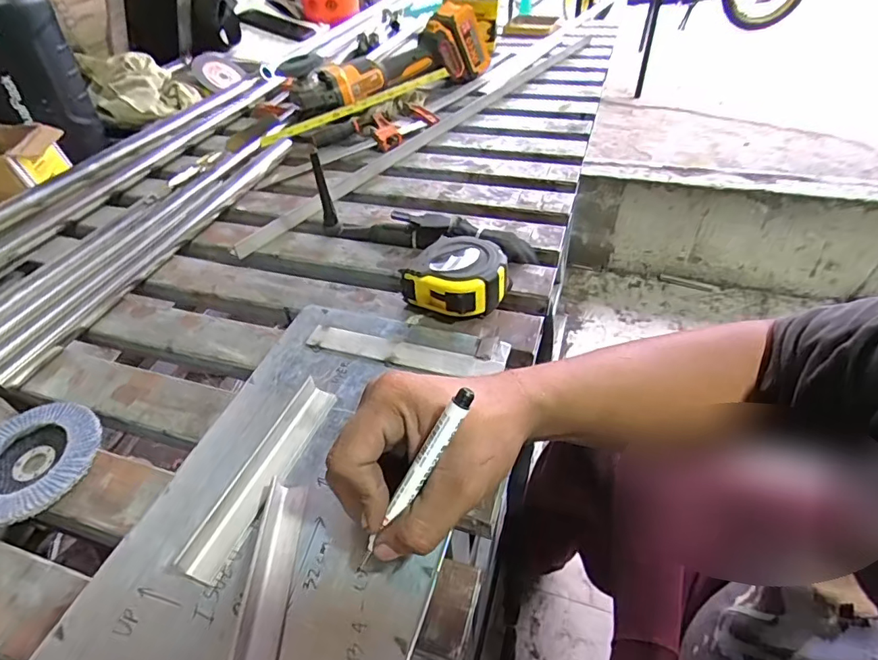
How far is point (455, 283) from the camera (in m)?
0.43
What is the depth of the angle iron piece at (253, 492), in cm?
34.0
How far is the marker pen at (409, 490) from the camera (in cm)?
27.2
